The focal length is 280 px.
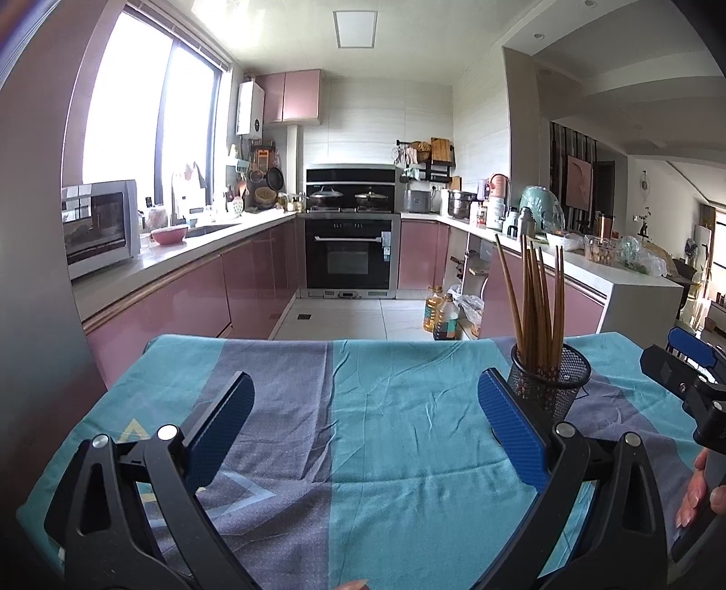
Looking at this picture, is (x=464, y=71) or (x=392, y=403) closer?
(x=392, y=403)

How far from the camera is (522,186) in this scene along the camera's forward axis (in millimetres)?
1576

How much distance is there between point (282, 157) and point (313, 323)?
1.727 metres

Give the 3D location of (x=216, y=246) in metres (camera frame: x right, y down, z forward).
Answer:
(-0.548, -0.174, 0.919)

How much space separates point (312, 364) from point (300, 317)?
5.952 ft

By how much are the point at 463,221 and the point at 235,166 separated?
1.867 m

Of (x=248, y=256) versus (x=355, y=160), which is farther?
(x=355, y=160)

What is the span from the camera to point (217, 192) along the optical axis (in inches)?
76.87

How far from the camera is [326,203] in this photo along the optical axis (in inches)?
94.65

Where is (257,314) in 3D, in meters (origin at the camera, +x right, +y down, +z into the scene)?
(-0.575, 0.112, 1.410)

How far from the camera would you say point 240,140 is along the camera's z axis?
2.027 meters

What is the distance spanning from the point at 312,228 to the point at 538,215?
174.2 centimetres

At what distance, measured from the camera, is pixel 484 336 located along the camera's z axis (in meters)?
1.468

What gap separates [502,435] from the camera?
0.269 feet

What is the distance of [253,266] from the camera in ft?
4.399

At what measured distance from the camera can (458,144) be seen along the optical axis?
94.46 inches

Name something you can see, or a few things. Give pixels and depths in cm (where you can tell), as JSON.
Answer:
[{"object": "wooden chopsticks", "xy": [538, 302], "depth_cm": 27.3}, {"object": "black mesh cup", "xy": [550, 380]}, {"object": "table cloth", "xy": [386, 409], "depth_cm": 29.7}]

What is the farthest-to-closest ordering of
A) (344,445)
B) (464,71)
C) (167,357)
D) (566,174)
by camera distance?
(566,174)
(464,71)
(167,357)
(344,445)
